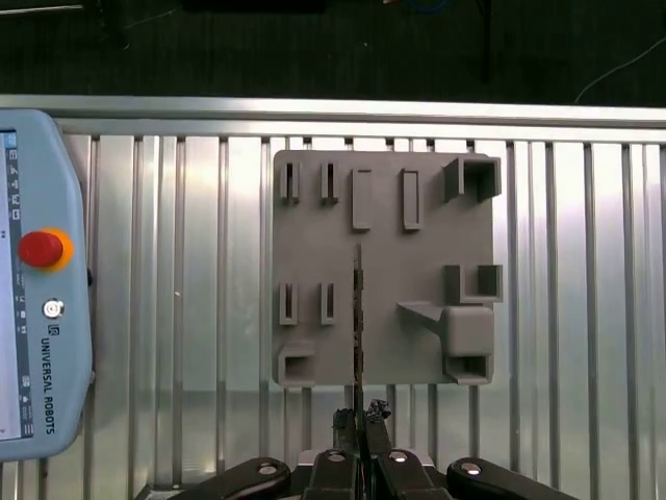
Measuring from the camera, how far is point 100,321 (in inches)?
14.80

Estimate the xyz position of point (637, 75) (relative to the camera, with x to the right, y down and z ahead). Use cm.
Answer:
(96.8, -57.0, 129.1)

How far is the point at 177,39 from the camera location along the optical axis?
1.189m

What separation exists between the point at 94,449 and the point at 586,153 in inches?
21.58

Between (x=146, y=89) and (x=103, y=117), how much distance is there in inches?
36.11

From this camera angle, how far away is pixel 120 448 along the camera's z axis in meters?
0.373

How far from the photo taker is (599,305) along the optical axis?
1.310 ft

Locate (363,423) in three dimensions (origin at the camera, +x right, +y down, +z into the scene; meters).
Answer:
(0.011, 0.059, 0.145)

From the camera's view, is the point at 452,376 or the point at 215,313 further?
the point at 215,313

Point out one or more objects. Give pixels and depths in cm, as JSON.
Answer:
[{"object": "teach pendant", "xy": [42, 282], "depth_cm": 34.3}]

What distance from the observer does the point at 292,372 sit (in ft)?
1.172

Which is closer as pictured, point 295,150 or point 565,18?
point 295,150

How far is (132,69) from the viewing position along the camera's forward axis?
1178 mm

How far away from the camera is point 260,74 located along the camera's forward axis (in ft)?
3.934

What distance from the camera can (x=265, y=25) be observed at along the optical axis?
1.208 metres

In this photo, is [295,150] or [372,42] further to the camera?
[372,42]

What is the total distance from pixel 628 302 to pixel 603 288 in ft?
0.097

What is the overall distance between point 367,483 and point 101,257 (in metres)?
0.345
